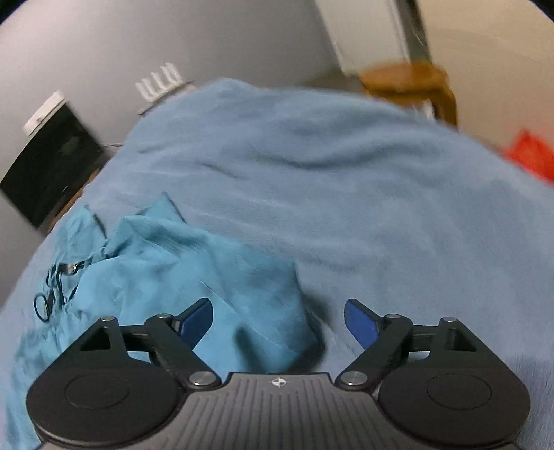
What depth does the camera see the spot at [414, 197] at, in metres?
Approximately 0.212 meters.

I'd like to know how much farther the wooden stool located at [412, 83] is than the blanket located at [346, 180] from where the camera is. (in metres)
Around 0.390 meters deeper.

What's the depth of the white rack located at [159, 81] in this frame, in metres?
About 1.334 meters.

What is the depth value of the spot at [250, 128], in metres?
Roughly 0.359 meters from the viewpoint.

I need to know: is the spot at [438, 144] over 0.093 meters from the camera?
yes

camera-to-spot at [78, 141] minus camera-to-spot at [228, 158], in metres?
Approximately 0.759 meters.

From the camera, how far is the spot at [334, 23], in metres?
About 1.711 meters from the camera.

